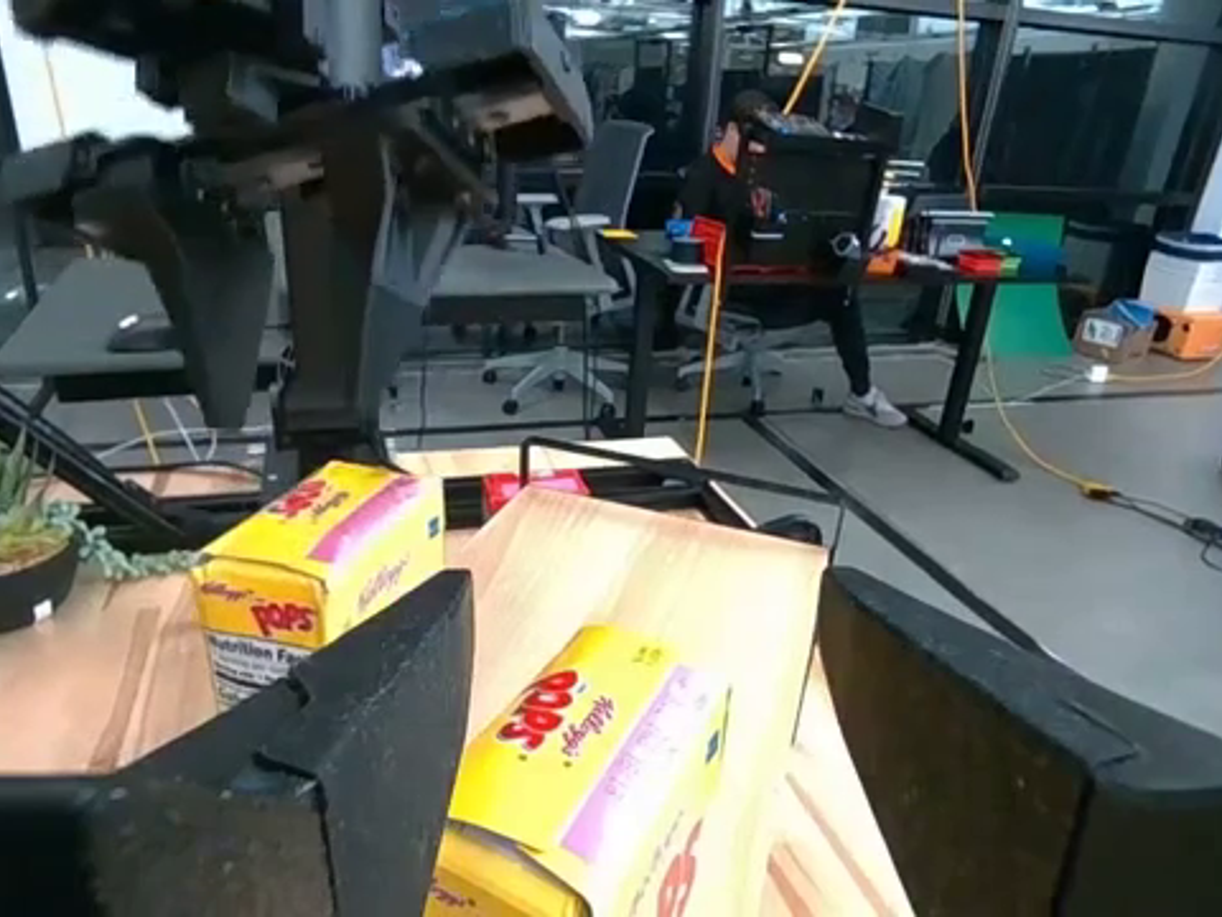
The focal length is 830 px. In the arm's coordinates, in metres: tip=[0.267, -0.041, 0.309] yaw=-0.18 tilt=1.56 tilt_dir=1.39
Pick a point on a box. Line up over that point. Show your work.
Box: pixel (594, 765)
Going straight down, the gripper lands at: (624, 898)
Offset right in the picture ≈ -0.005 m
Offset up in the picture ≈ 0.026 m
Picture right, in the arm's axes = (cos(yaw), sin(yaw)) = (cos(-0.18), sin(-0.18)) = (0.984, -0.179)
Picture up, in the arm's axes = (-sin(yaw), cos(yaw)) = (0.179, 0.984)
Move = offset right × picture right + offset up × picture up = -0.005 × (0.984, -0.179) + 0.026 × (0.179, 0.984) = (0.000, 0.026) m
Goal = tip + move = (0.267, -0.041) + (0.000, 0.026) = (0.267, -0.015) m
Length of the move = √(0.000² + 0.026²) = 0.026 m
Lined up to begin with (within 0.02 m)? 0.026 ≥ 0.02, so no
